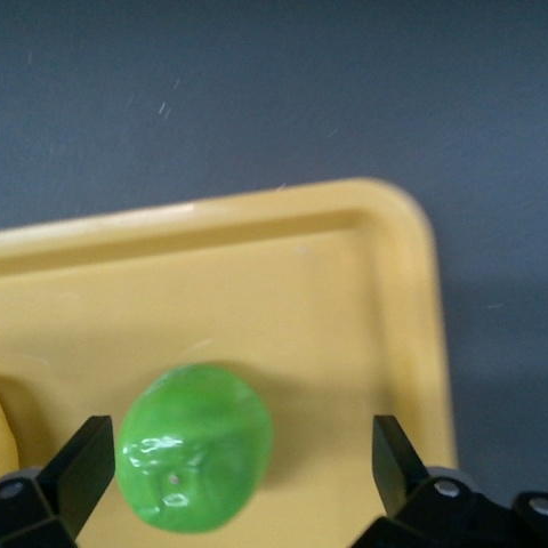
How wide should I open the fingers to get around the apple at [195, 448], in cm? 6.9 cm.
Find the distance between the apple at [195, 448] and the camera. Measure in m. 0.189 m.
